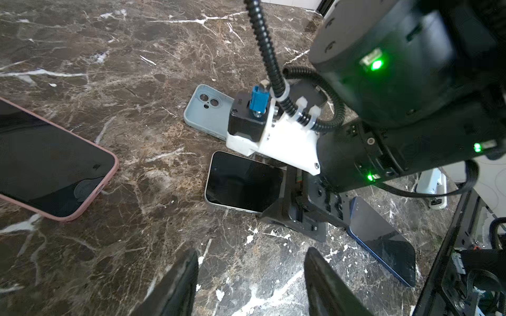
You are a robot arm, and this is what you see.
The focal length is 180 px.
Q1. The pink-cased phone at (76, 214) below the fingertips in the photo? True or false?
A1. False.

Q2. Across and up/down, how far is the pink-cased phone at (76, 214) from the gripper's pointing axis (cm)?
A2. Move 16.5 cm left and 3.3 cm down.

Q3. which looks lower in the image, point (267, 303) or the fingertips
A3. In the image, point (267, 303) appears lower than the fingertips.

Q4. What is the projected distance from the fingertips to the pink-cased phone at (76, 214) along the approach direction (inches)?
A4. About 2.7 in.

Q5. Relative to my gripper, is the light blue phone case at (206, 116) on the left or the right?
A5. Confirmed: left.

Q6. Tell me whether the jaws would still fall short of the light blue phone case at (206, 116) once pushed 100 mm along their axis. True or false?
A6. true

